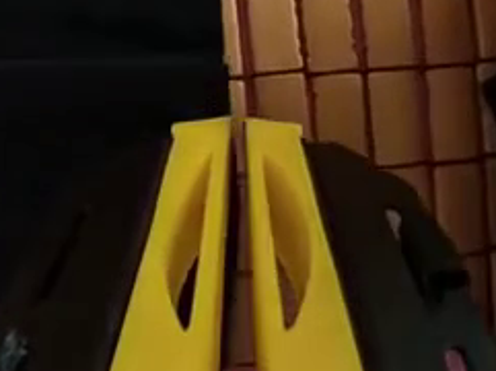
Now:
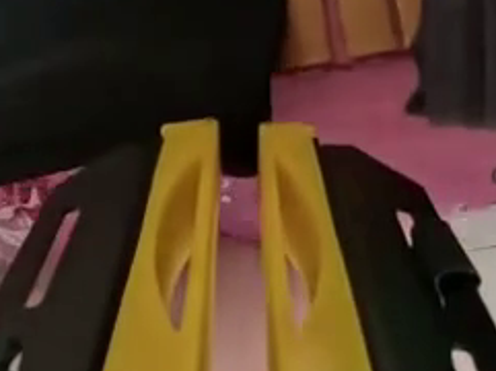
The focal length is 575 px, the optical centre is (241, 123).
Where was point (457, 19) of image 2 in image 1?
out of view
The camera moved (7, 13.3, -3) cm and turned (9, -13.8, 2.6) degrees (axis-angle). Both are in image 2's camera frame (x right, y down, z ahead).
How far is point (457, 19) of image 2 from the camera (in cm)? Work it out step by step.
Same point in image 1: out of view, so can't triangulate
Depth by eye ≈ 14.3 cm
